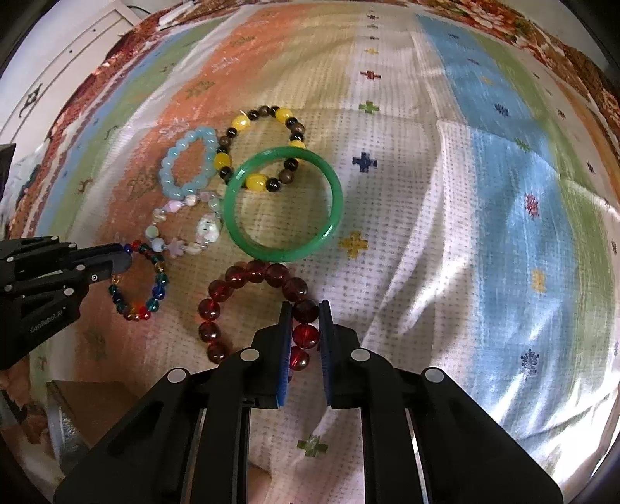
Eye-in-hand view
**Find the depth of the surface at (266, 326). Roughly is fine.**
I'd say 12 centimetres.

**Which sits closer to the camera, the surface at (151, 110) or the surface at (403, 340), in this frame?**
The surface at (403, 340), I think.

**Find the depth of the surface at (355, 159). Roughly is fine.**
Around 14 centimetres.

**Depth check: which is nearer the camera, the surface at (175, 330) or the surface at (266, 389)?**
The surface at (266, 389) is the nearer one.

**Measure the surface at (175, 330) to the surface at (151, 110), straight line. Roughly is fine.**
They're about 27 centimetres apart.

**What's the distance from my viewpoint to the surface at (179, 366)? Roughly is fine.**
The depth is 12 centimetres.

